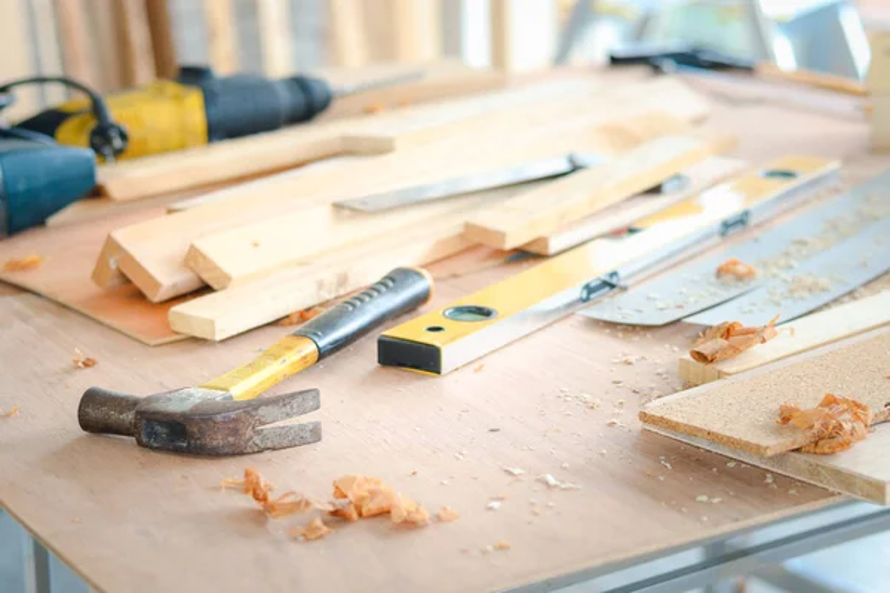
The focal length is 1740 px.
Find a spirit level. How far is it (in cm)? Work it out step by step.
Position in the image: (595, 272)
Edge pixels: (386, 365), (835, 165)
Size in the image = √((835 − 386)² + (365 − 165)²) = 492 px
Actual size ≈ 40.2 cm
Distance = focal length × actual size ÷ size in the image = 1740 × 40.2 ÷ 492 = 142.2 cm
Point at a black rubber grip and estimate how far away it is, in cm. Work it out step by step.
Position in the image: (368, 310)
Edge pixels: (312, 340), (429, 277)
Size in the image = √((429 − 312)² + (340 − 277)²) = 133 px
Actual size ≈ 10.2 cm
Distance = focal length × actual size ÷ size in the image = 1740 × 10.2 ÷ 133 = 133.4 cm
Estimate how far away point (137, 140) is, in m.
1.796
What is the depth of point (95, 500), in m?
1.116
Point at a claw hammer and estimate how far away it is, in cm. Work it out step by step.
Position in the image: (241, 387)
Edge pixels: (89, 432), (430, 295)
Size in the image = √((430 − 89)² + (432 − 295)²) = 367 px
Actual size ≈ 24.9 cm
Distance = focal length × actual size ÷ size in the image = 1740 × 24.9 ÷ 367 = 118.1 cm
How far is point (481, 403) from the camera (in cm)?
123.4
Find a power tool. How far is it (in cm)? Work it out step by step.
Position in the image: (196, 108)
Edge pixels: (18, 126), (419, 73)
Size in the image = √((419 − 18)² + (126 − 73)²) = 404 px
Actual size ≈ 42.7 cm
Distance = focal length × actual size ÷ size in the image = 1740 × 42.7 ÷ 404 = 183.9 cm
